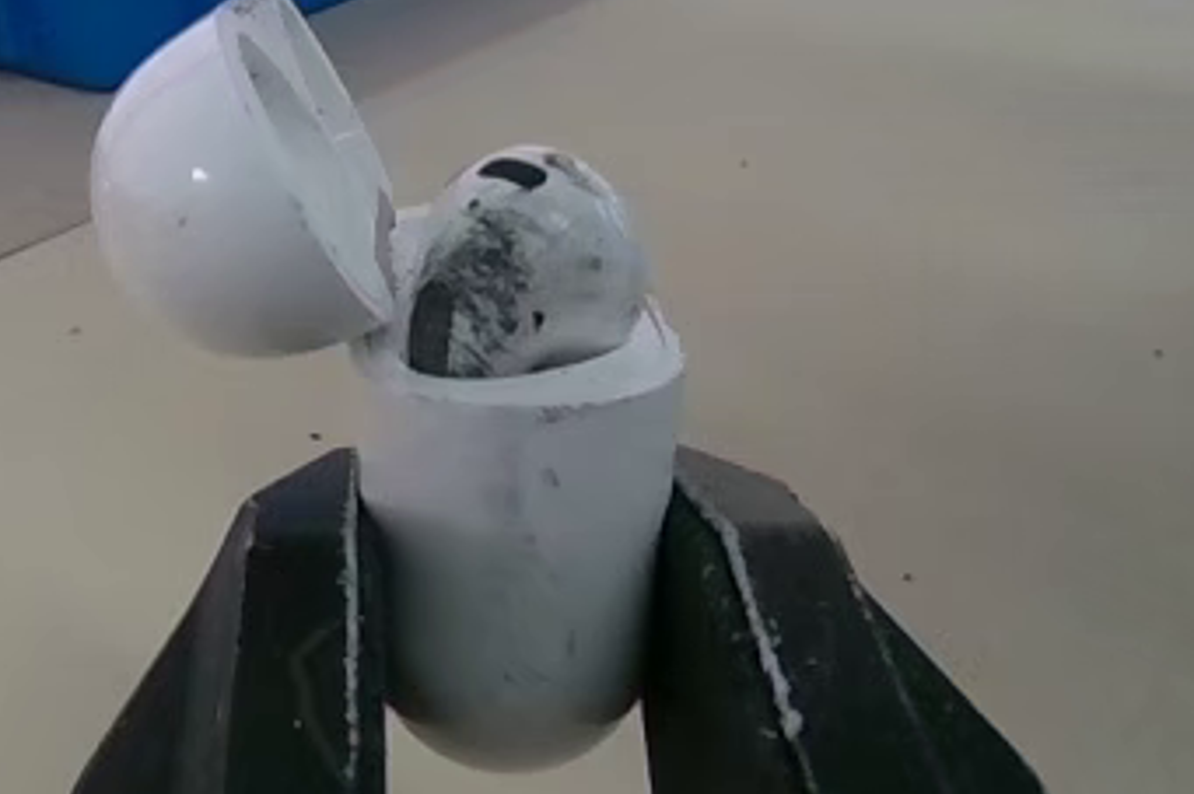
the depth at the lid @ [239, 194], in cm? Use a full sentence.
Relative to the camera, the lid @ [239, 194] sits at a depth of 7.3 centimetres.
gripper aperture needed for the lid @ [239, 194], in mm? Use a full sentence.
The real width of the lid @ [239, 194] is roughly 17 millimetres.
